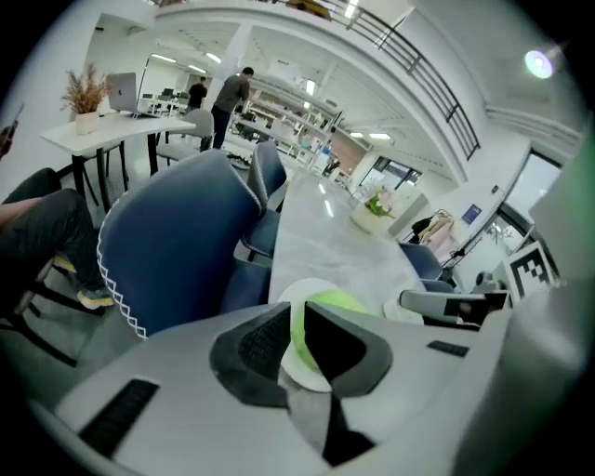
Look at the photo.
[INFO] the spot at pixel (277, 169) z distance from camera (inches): 26.4
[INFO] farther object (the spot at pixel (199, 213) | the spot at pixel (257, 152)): spot at pixel (257, 152)
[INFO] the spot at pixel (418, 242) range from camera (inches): 106.4
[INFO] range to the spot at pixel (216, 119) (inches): 56.4
